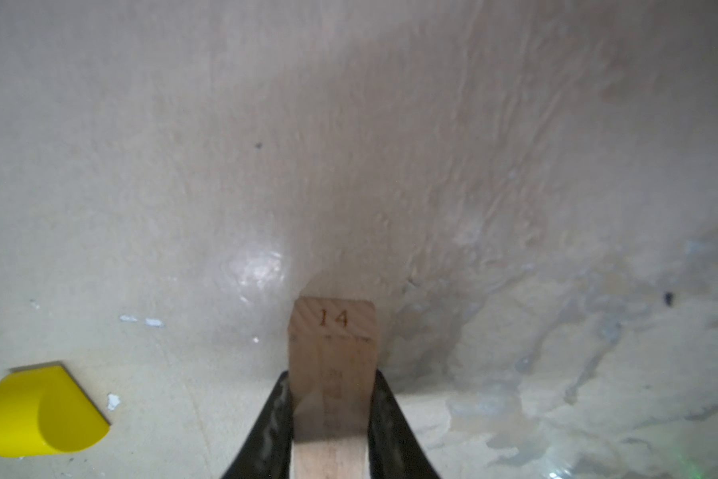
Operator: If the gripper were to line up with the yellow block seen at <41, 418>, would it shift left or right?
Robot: Left.
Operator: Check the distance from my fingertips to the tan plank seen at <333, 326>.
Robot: 1.3in.
